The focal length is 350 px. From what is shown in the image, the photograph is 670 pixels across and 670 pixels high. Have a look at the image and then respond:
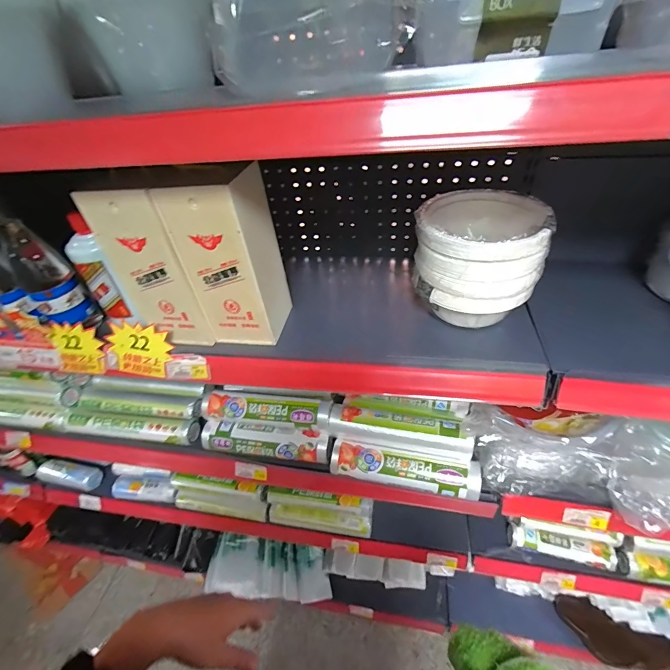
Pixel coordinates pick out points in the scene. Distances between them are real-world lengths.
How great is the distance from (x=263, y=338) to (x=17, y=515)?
4.707 feet

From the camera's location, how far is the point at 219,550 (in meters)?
1.091

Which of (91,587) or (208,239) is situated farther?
(91,587)

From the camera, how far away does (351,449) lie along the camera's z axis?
2.067 feet

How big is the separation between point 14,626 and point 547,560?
1.666 m

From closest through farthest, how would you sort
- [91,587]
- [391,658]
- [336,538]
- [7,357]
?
[7,357] < [336,538] < [391,658] < [91,587]

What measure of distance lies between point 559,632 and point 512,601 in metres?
0.120

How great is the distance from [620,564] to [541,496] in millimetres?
342

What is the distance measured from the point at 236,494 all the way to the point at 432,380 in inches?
24.60

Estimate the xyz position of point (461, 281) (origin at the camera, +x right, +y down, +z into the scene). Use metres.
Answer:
(0.152, -0.065, 0.424)

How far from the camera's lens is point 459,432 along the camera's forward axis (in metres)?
0.596

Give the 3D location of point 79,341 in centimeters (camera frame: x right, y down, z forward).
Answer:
(-39.1, 1.0, 53.8)

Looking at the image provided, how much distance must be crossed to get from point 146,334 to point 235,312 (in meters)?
0.143

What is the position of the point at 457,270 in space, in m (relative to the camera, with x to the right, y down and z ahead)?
(0.145, -0.076, 0.419)

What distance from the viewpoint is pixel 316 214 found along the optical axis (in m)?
0.664

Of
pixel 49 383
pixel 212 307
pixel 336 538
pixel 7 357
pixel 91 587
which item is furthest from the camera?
pixel 91 587

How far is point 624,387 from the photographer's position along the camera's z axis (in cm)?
40.6

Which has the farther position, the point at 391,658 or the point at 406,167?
the point at 391,658

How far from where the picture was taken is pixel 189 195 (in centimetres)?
38.8

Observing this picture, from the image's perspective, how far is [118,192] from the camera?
0.392m

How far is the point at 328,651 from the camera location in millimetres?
1058

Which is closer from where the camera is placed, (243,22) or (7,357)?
(243,22)

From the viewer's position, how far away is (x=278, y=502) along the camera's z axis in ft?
2.785
